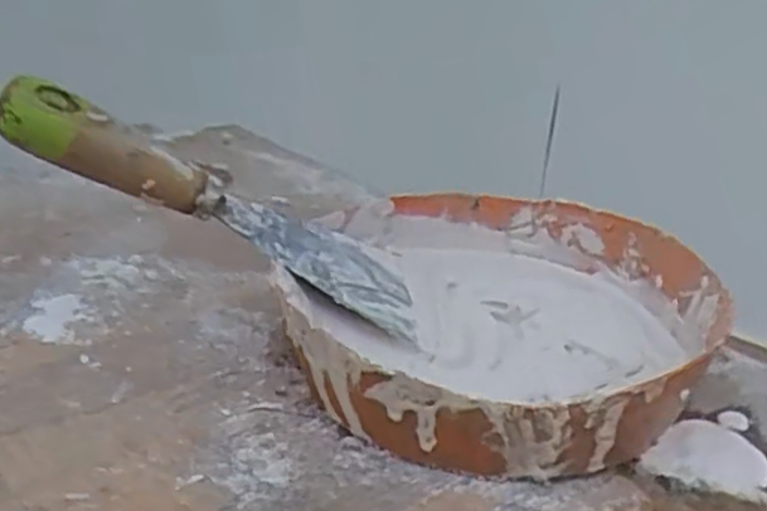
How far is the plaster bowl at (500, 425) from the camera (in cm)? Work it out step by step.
Endpoints: (277, 297), (732, 329)
Actual size: about 19.7 cm
Size in the image = sqrt((732 - 277)^2 + (329 - 297)^2) = 456 px
Focal length: about 890 px
Distance from the camera = focal length * actual size / size in the image = 890 * 19.7 / 456 = 38.4 cm
